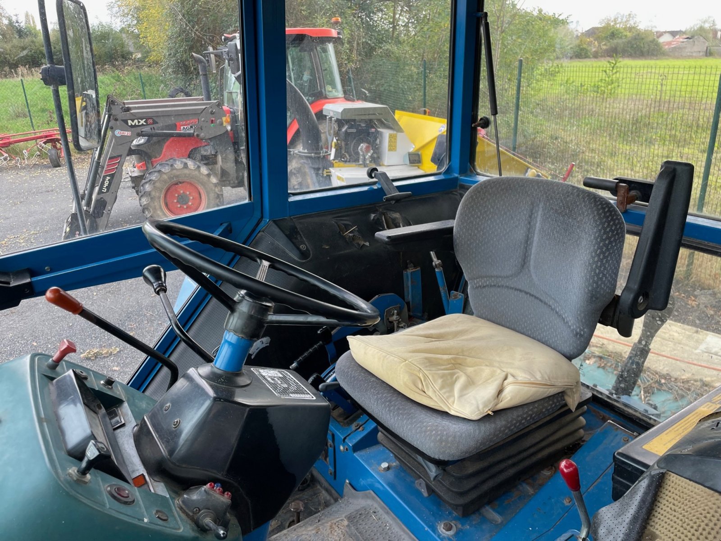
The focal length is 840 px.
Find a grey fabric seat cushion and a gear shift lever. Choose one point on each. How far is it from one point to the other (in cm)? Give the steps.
Grey fabric seat cushion: pixel (431, 420), depth ≈ 147.1 cm
Gear shift lever: pixel (161, 292), depth ≈ 151.8 cm
Offset across the image ≈ 52.8 cm
Depth offset = 151.8 - 147.1 = 4.7 cm
Straight-line distance = √(offset across the image² + depth offset²) = √(52.8² + 4.7²) = 53.0 cm
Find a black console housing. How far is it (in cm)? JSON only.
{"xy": [236, 436], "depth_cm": 136.7}
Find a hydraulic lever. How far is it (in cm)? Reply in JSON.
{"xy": [109, 327], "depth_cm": 148.6}
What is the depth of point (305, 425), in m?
1.463
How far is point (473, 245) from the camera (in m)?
1.831
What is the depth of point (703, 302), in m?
1.757
